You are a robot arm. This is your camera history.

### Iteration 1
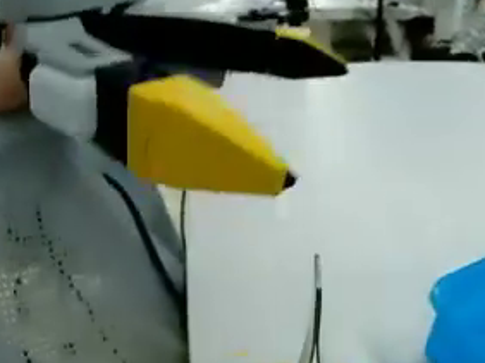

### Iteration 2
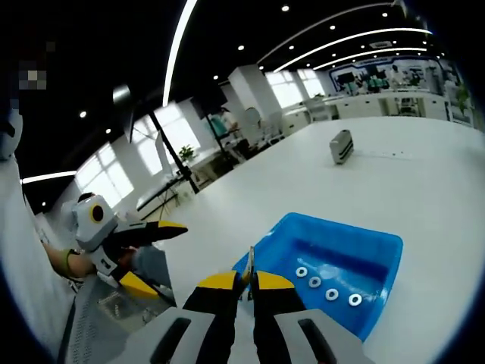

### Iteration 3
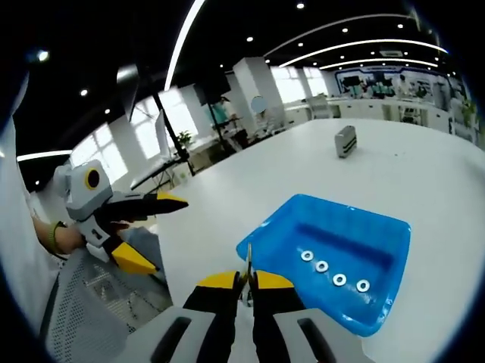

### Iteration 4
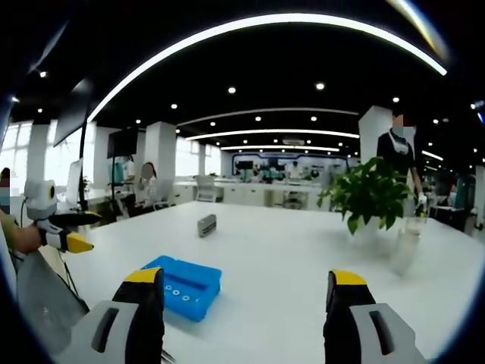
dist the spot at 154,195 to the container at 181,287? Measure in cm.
223.1

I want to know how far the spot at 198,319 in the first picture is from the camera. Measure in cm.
21.1

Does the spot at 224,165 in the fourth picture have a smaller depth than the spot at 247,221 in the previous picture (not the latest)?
no

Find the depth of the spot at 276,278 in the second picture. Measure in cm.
9.0

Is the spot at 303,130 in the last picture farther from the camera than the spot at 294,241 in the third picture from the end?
yes

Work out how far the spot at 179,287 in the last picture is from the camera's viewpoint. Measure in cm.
29.7

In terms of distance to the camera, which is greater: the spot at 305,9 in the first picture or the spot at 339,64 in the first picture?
spot at 305,9 in the first picture

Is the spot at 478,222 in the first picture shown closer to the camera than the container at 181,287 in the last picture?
yes

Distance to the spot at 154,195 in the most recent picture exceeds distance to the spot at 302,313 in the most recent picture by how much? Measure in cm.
193.7

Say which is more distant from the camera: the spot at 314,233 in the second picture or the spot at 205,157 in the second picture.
spot at 205,157 in the second picture

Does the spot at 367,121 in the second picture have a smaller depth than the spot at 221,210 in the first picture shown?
no

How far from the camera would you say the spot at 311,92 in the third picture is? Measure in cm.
478.5

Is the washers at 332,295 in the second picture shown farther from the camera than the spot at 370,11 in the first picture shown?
no

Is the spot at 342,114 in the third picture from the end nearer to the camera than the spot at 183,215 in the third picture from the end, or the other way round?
spot at 183,215 in the third picture from the end

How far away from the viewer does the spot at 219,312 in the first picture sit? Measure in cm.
21.5

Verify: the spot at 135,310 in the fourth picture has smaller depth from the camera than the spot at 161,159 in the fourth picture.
yes

